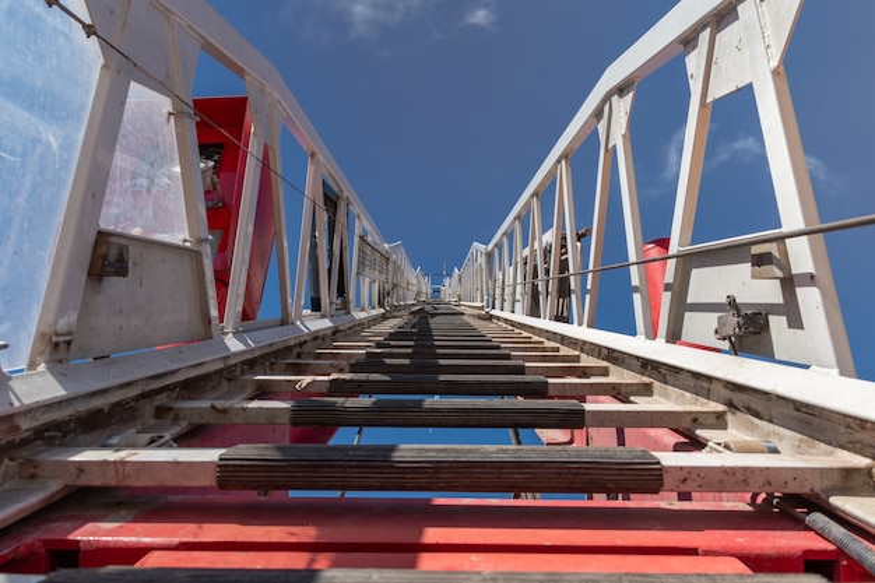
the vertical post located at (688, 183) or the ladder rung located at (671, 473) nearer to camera ladder rung
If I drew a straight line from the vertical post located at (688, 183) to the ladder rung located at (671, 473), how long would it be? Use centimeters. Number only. 45.2
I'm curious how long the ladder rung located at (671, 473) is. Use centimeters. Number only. 78.1
